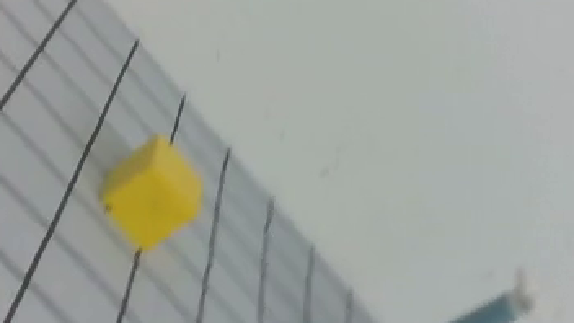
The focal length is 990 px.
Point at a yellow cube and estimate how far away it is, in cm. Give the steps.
Pixel: (152, 191)
Opposite edges: (115, 223), (188, 165)
Apparent size = √((188 − 115)² + (223 − 165)²) = 93 px
Physical size ≈ 4.7 cm
Distance from the camera = focal length × physical size ÷ apparent size = 990 × 4.7 ÷ 93 = 50.0 cm
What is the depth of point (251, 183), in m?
0.700
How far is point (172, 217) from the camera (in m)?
0.482
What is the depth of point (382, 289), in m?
0.767
